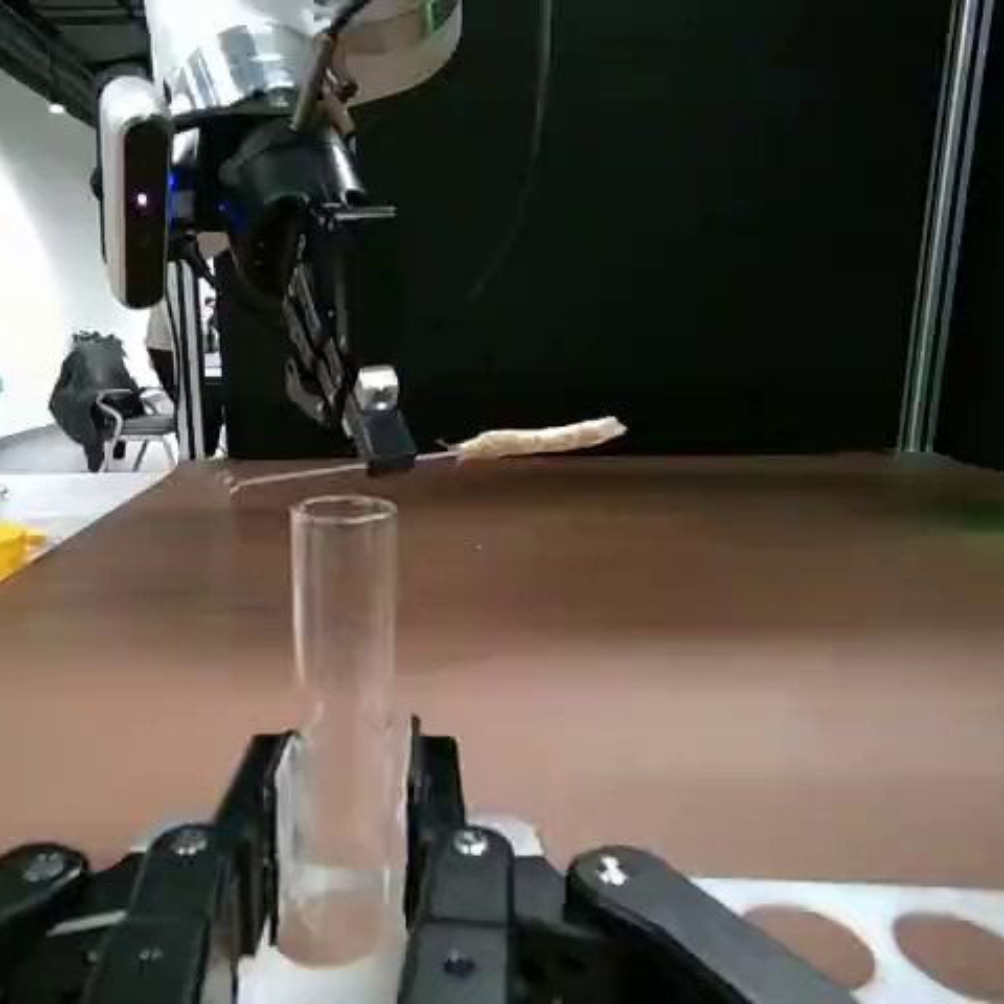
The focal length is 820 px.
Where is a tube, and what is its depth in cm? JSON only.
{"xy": [344, 795], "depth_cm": 14.0}
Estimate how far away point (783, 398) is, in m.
1.28
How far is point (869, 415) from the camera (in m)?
1.29
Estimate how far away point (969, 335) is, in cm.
119.7
